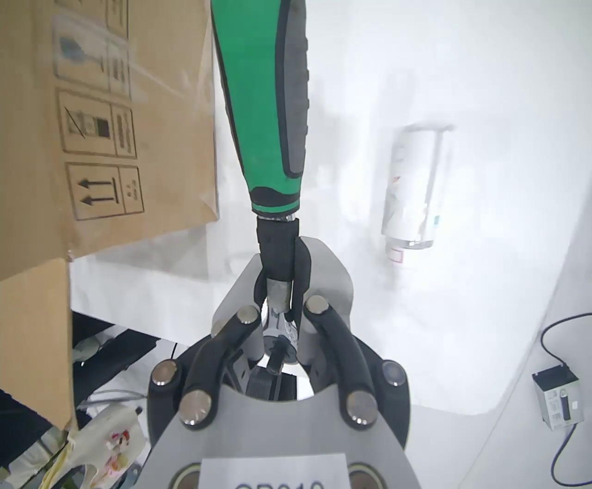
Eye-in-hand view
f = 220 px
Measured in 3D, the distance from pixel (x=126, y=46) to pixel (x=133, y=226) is 12.8 centimetres.
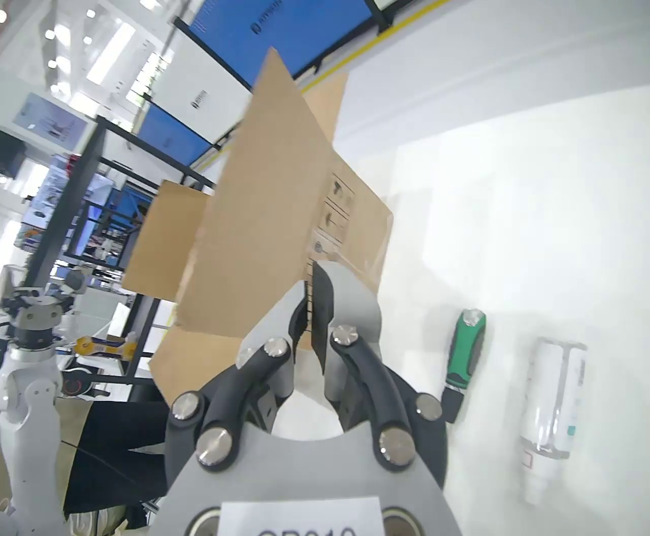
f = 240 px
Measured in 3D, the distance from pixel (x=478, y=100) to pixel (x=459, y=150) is 113.5 centimetres.
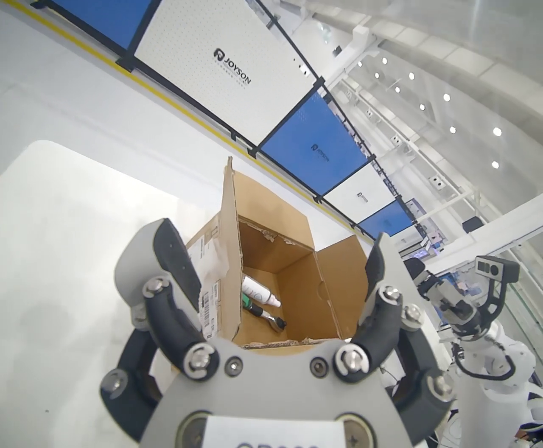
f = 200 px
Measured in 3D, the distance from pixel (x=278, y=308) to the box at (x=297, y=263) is 13.7 centimetres.
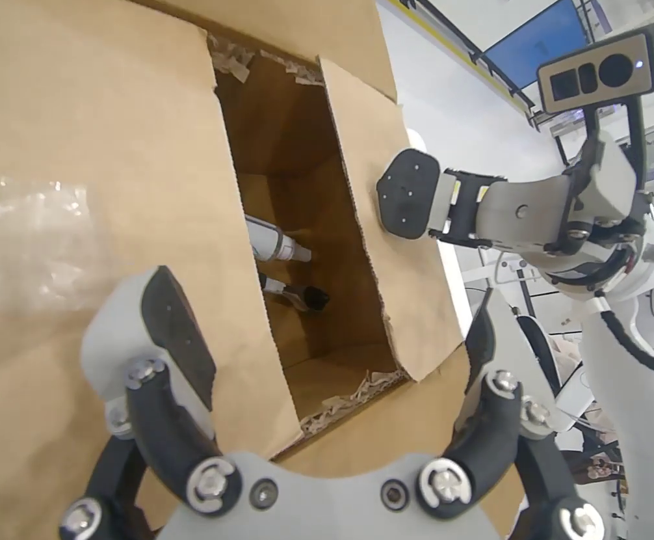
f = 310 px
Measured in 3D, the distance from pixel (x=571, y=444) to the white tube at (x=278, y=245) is 298.1 centimetres.
